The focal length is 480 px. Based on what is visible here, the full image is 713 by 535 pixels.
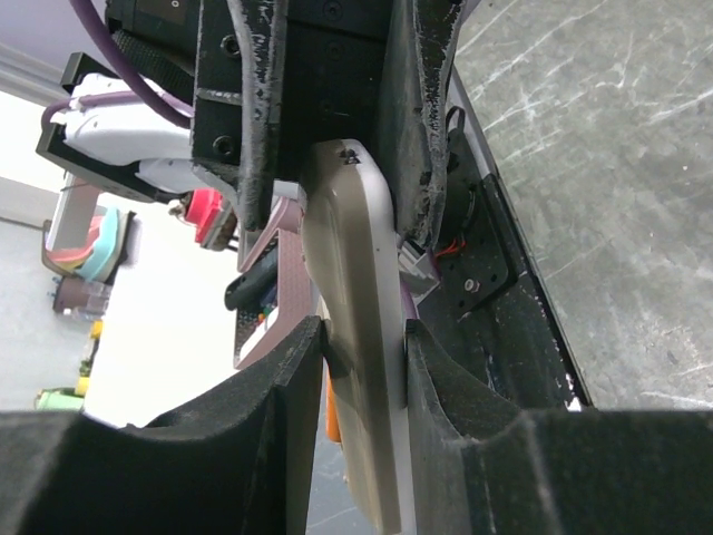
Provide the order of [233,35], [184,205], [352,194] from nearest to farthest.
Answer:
[352,194]
[233,35]
[184,205]

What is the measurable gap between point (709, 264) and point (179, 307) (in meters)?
2.782

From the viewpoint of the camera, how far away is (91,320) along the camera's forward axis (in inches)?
108.67

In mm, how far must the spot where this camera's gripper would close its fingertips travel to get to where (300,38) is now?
94

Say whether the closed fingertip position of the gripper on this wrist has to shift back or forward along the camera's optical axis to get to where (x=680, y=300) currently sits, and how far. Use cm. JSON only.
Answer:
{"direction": "forward", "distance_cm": 11.8}

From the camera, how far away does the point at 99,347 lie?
8.306ft

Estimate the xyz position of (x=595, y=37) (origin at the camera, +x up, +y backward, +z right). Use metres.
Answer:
(0.186, -0.377, 0.193)

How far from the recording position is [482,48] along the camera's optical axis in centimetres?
51.2

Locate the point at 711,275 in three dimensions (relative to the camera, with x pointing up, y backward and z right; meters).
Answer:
(-0.005, -0.256, 0.197)

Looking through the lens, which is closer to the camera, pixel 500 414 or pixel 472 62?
pixel 500 414

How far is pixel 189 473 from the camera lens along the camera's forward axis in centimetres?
4.9

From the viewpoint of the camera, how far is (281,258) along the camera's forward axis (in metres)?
0.719

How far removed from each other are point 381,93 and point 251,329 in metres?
0.710

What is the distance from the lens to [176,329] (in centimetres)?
268.9

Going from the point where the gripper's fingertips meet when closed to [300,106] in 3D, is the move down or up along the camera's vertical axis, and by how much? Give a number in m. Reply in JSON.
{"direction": "up", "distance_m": 0.071}

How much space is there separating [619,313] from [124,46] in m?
0.310

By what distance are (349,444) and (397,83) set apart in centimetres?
10.1

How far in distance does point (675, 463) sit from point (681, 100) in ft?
1.151

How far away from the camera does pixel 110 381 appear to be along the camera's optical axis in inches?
96.22

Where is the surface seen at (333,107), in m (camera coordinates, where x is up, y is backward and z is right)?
(0.054, -0.162, -0.007)

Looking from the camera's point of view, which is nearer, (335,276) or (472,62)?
(335,276)

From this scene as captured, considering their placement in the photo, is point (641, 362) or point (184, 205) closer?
point (641, 362)

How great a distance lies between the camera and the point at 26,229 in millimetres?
2926

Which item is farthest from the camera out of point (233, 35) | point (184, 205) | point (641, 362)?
point (184, 205)

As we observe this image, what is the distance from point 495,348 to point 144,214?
3039mm

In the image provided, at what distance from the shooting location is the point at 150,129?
0.367m

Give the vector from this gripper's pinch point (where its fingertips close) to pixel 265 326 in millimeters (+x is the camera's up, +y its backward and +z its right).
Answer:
(-66, -558, -133)
